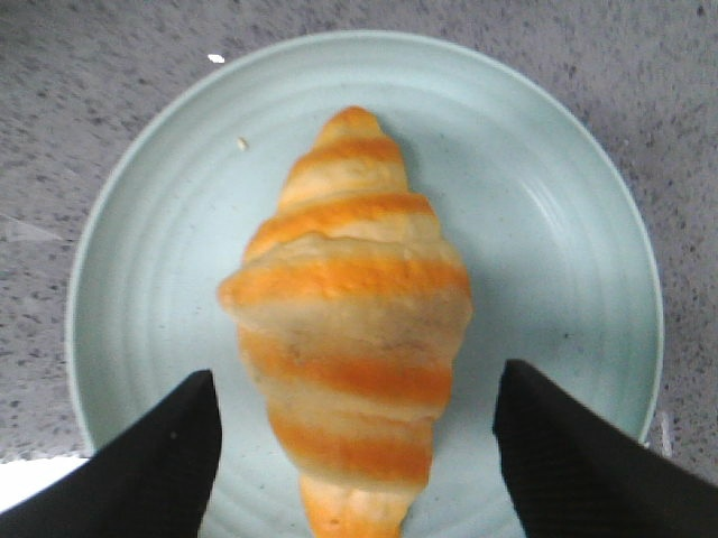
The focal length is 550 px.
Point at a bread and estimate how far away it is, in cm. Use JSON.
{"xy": [348, 297], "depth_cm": 16.1}
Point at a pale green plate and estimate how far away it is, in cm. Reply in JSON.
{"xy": [534, 204], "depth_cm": 22.0}
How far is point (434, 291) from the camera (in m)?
0.17
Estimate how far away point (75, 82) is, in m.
0.21
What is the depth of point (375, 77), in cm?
21.0
